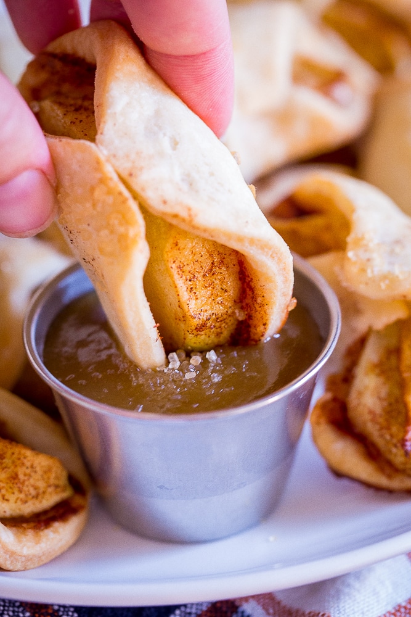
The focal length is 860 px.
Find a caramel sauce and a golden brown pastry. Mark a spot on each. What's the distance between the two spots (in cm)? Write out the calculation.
Caramel sauce: pixel (183, 374), depth ~ 16.1 cm
Golden brown pastry: pixel (155, 202), depth ~ 14.4 cm
Offset across the image ~ 3.0 cm
Depth offset = 16.1 - 14.4 = 1.7 cm
Straight-line distance = sqrt(offset across the image**2 + depth offset**2) = sqrt(3.0**2 + 1.7**2) = 3.4 cm
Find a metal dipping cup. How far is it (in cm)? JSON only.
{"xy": [191, 446], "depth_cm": 15.7}
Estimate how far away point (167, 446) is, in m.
0.157
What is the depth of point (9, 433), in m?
0.177
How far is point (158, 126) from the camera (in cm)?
14.9
